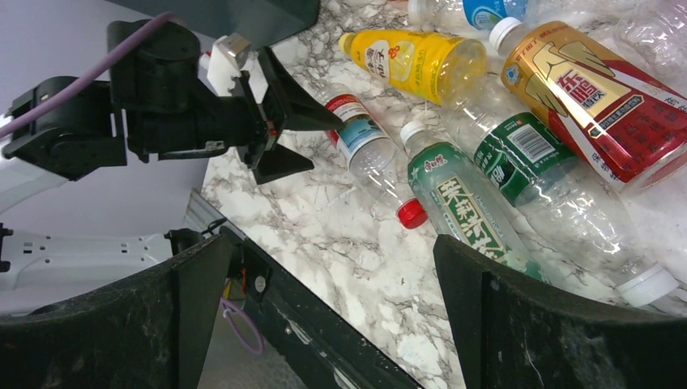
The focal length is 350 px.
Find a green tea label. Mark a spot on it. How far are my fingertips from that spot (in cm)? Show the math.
Where the fingertips would meet: pixel (329, 240), depth ≈ 14.9 cm
Green tea label: pixel (521, 149), depth ≈ 28.2 cm
Forward = object depth - fingertip depth = 28.2 - 14.9 = 13.3 cm
Right of the fingertips ≈ 14.8 cm
Down from the fingertips ≈ -5.7 cm
Total distance = √(forward² + right² + down²) = √(13.3² + 14.8² + (-5.7)²) = 20.7 cm
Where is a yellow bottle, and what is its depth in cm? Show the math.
Location: (425, 62)
Opposite edges: (406, 90), (417, 32)
Span in the image = √((417 - 406)² + (90 - 32)²) = 59 px
Real span ≈ 5.9 cm
Depth = focal length × real span / span in the image = 350 × 5.9 / 59 = 35.0 cm
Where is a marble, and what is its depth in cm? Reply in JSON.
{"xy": [337, 239], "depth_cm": 50.3}
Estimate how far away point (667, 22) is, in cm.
27.2
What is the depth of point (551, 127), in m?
0.280
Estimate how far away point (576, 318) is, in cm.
6.0
